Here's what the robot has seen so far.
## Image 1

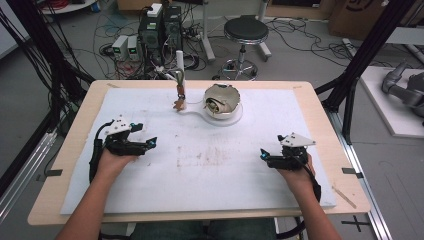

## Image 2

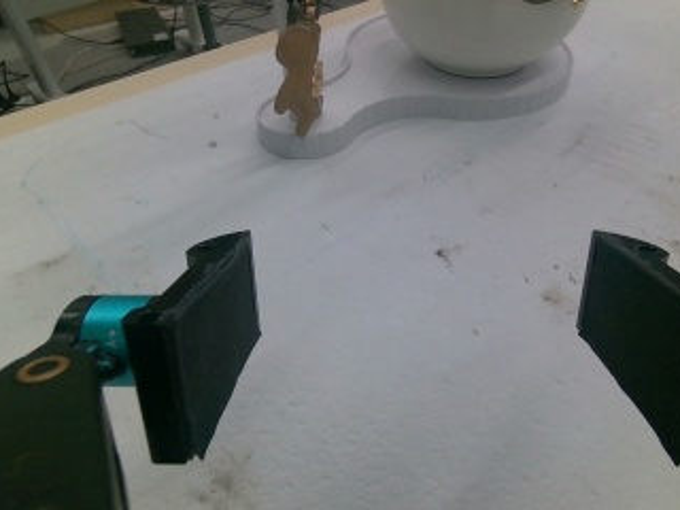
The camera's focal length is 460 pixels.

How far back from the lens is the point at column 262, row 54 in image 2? About 374 millimeters.
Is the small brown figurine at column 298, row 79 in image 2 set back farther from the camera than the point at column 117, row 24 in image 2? No.
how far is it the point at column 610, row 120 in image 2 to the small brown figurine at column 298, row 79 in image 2 About 208 millimeters.
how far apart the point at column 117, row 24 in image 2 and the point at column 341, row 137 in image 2 About 2281 millimeters.
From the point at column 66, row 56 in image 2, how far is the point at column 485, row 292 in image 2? About 2264 millimeters.
